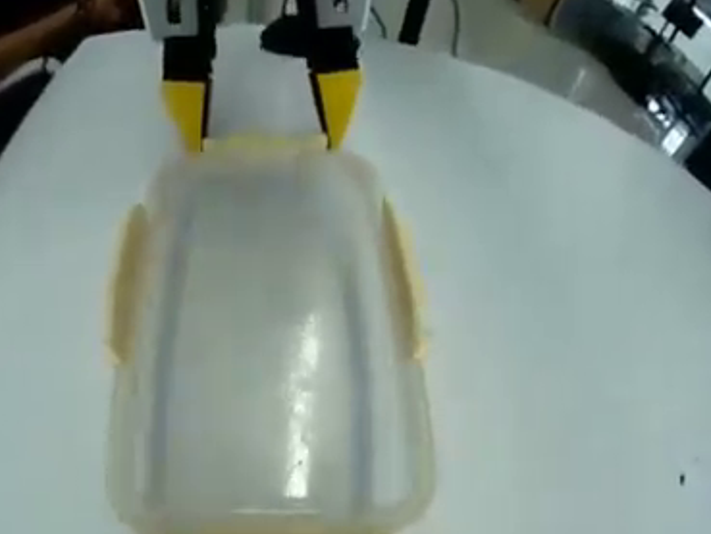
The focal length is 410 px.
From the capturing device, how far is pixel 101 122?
0.919 ft

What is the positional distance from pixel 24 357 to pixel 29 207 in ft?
0.393

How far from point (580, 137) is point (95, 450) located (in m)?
0.591

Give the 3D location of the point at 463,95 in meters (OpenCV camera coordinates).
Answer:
(0.126, -0.193, 0.418)

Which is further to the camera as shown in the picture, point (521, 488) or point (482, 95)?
point (482, 95)

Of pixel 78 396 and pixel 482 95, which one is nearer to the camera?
pixel 78 396

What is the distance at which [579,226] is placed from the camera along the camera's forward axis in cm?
34.5

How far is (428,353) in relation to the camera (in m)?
0.229

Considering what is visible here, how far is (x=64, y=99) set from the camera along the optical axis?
0.964 feet

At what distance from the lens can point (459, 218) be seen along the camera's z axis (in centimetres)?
29.8

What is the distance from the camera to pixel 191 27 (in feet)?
0.498

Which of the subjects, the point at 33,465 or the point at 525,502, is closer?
the point at 33,465

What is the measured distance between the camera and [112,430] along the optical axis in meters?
0.162

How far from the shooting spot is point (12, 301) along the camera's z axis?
18.2 cm

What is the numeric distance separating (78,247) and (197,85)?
5.14 inches

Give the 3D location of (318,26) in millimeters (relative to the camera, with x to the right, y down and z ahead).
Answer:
(-10, -112, 164)

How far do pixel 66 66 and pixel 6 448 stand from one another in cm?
39.9

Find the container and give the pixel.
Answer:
(272, 338)
